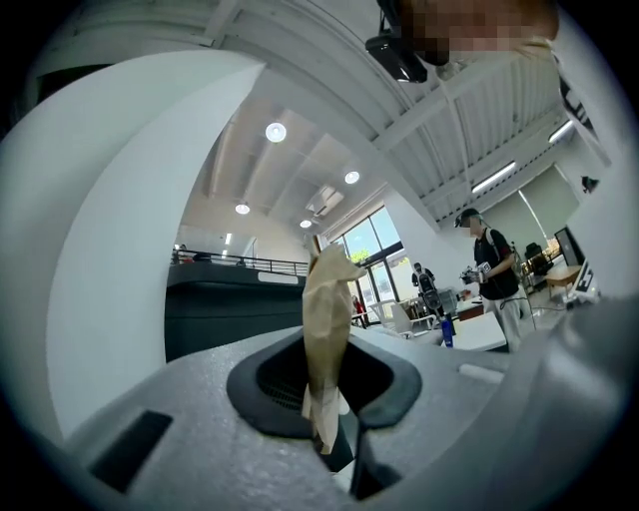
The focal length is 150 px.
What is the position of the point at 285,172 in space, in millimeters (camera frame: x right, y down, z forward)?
(-1136, -2634, 4504)

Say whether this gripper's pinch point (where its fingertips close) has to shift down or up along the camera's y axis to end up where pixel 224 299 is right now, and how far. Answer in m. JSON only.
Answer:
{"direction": "down", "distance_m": 0.053}

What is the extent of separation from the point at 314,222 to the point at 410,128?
19.156 ft

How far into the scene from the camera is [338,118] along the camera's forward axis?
3.524 ft

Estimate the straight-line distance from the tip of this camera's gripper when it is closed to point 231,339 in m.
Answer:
0.296

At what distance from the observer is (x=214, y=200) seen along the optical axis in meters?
4.742

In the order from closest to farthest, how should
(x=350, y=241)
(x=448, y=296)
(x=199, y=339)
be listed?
(x=199, y=339) < (x=448, y=296) < (x=350, y=241)

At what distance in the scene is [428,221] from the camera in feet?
10.887

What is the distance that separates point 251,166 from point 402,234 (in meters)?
5.343

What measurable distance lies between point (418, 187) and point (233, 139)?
461.4cm

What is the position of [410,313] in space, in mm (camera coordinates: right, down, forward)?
(2595, 1747, 3772)

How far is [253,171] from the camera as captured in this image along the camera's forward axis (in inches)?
166.89

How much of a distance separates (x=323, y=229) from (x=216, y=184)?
4.625m

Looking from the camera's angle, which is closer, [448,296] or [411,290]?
[448,296]

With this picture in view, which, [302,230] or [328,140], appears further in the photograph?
[302,230]

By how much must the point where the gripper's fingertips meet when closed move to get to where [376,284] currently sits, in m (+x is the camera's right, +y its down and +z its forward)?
(2.156, 1.167, 5.373)

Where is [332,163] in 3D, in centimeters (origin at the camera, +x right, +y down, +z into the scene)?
(41.4, -288.4, 441.4)

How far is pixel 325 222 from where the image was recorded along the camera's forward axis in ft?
21.981

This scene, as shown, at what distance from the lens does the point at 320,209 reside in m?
5.421

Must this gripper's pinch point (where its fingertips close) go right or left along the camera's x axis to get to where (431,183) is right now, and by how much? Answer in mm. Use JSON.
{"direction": "right", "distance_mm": 2129}

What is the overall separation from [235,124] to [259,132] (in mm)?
650

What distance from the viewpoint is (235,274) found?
28.8 cm

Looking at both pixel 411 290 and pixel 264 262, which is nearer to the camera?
pixel 411 290

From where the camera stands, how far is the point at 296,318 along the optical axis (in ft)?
1.465

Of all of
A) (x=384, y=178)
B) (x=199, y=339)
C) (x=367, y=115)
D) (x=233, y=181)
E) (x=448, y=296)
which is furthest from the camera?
(x=233, y=181)

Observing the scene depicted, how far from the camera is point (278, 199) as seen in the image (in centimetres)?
545.1

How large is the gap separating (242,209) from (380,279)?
5.621 meters
